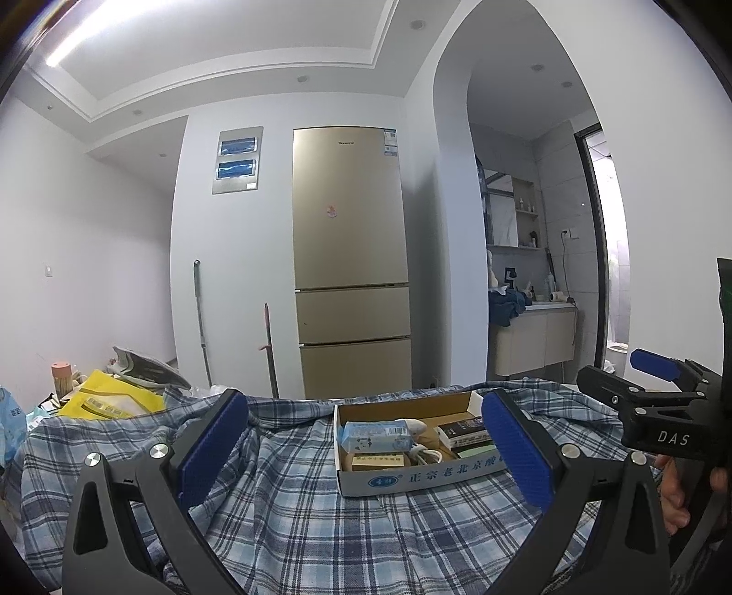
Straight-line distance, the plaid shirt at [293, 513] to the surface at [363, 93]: 238 centimeters.
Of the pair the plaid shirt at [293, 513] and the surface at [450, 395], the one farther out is the surface at [450, 395].
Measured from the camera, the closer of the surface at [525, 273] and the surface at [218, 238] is the surface at [218, 238].
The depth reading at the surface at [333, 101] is 167 centimeters.
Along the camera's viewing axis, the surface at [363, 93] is 170 centimeters out.
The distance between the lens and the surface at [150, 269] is 260 centimeters.
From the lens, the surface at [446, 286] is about 148 centimeters away.
